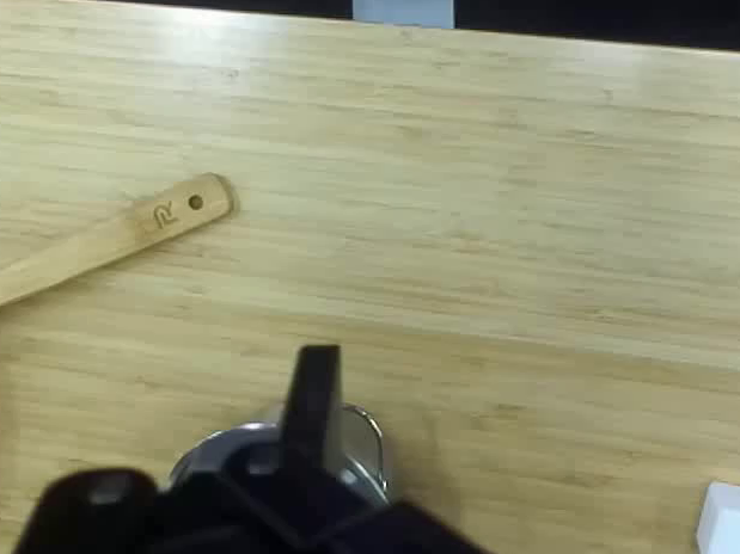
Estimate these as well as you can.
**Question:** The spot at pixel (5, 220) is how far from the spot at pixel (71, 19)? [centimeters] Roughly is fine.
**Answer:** 12 centimetres

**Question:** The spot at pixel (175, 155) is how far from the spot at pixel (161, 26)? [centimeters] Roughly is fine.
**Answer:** 7 centimetres

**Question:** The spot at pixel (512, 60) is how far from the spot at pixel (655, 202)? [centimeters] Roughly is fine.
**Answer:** 10 centimetres

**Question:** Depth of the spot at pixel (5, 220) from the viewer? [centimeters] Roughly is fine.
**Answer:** 49 centimetres

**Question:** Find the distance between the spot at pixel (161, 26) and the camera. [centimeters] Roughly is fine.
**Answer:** 45 centimetres

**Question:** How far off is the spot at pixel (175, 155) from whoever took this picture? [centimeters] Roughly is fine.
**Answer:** 46 centimetres

